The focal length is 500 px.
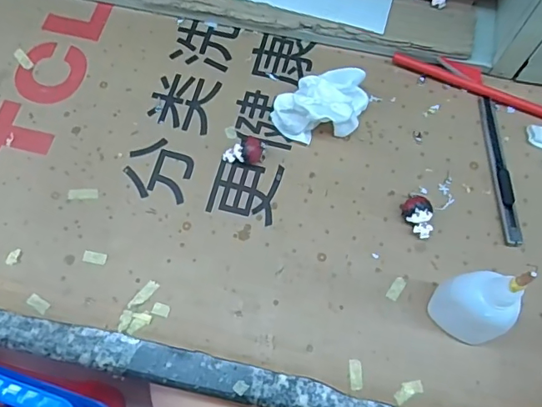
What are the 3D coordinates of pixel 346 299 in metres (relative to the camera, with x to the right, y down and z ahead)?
(0.052, 0.066, 0.341)

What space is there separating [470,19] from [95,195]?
33.7cm

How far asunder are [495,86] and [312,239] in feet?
0.686

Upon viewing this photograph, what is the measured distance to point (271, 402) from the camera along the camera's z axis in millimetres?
323

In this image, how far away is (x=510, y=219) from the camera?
364 mm

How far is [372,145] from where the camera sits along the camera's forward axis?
38.8 centimetres

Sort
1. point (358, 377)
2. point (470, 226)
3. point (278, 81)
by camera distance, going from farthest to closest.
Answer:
point (278, 81) > point (470, 226) > point (358, 377)

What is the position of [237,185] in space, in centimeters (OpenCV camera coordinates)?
(-2.5, -1.3, 37.1)

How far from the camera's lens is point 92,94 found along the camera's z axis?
1.301ft

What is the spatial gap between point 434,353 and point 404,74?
0.731ft

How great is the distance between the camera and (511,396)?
12.70 inches

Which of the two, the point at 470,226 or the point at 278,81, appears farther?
the point at 278,81

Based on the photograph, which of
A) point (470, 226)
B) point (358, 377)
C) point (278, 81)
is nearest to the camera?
point (358, 377)

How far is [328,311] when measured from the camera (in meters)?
0.337

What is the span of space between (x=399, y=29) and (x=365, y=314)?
235mm

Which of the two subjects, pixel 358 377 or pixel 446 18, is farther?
pixel 446 18

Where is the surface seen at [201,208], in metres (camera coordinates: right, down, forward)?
(-0.051, 0.004, 0.362)

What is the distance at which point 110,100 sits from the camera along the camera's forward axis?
0.394 metres

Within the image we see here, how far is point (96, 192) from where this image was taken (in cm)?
36.6

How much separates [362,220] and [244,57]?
0.554 ft

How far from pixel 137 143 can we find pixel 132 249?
8.5 centimetres

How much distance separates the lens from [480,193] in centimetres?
37.4

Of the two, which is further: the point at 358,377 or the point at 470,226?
the point at 470,226
